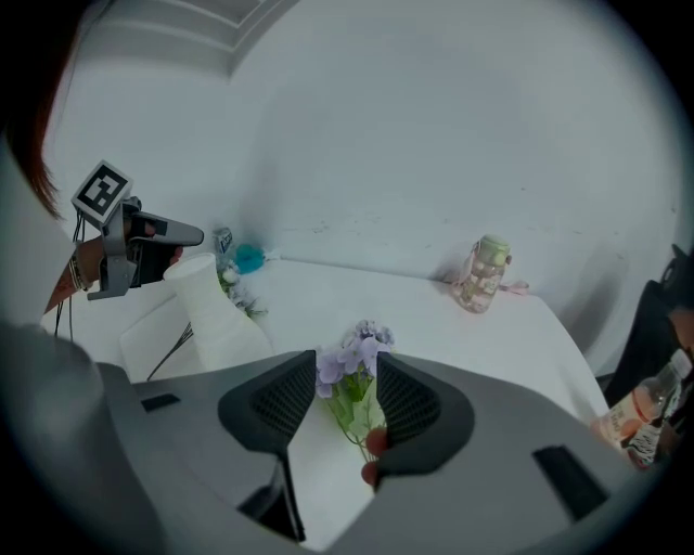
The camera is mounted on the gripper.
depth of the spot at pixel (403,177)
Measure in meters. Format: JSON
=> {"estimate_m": 0.381}
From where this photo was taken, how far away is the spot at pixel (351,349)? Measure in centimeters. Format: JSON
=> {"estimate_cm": 18.7}
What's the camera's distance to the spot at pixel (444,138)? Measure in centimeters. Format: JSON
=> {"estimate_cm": 29.9}
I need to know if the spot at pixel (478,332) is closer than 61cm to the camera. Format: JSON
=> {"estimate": true}
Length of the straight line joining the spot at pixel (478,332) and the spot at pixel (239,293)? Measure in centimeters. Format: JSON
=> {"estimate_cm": 53.4}
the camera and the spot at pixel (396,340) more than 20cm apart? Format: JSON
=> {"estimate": true}
